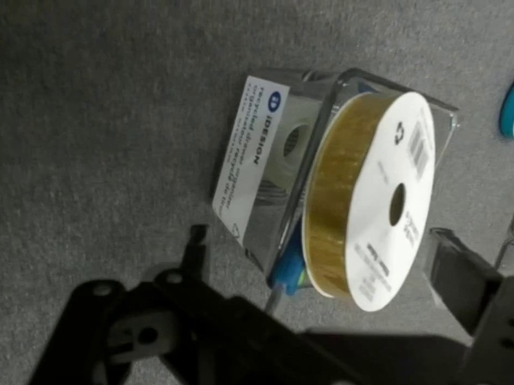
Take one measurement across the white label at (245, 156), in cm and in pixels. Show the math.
Real span: about 7.6 cm
Edge pixels: (225, 224), (269, 81)
Apparent span = sqrt((269 - 225)^2 + (224 - 81)^2) = 150 px
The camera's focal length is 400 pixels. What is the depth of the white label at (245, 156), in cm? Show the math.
Depth = focal length * real span / apparent span = 400 * 7.6 / 150 = 20.3 cm
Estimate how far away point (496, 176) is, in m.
0.45
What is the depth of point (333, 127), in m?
0.16
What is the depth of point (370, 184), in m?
0.15
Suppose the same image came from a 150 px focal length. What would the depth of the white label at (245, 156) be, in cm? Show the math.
Depth = focal length * real span / apparent span = 150 * 7.6 / 150 = 7.6 cm
